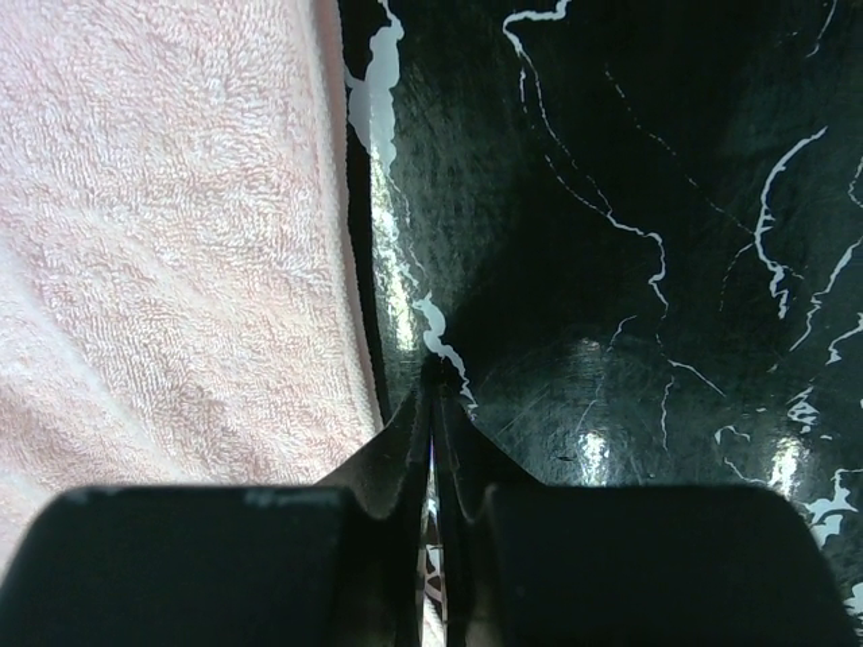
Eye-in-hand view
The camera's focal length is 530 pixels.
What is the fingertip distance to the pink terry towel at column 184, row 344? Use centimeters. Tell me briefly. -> Around 7.8 cm, I'd say.
